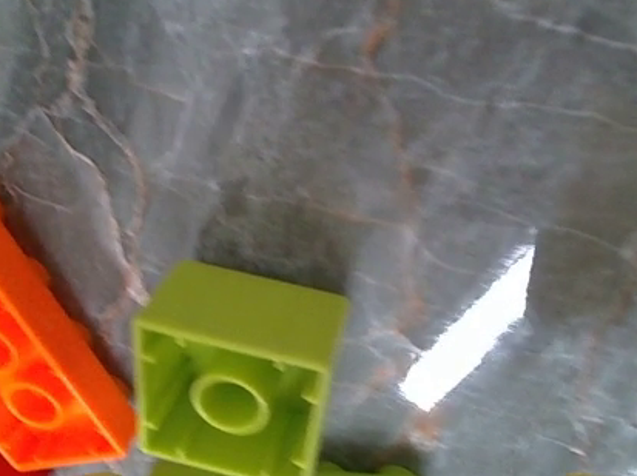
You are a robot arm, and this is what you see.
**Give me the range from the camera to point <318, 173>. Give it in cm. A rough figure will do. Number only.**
10

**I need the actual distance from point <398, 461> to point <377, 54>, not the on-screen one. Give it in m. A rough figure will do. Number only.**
0.09

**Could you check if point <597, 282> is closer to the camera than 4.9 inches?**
yes

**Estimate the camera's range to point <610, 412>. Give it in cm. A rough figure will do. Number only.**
11

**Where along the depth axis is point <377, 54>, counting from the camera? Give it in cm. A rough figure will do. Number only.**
9

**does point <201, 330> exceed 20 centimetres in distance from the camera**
no

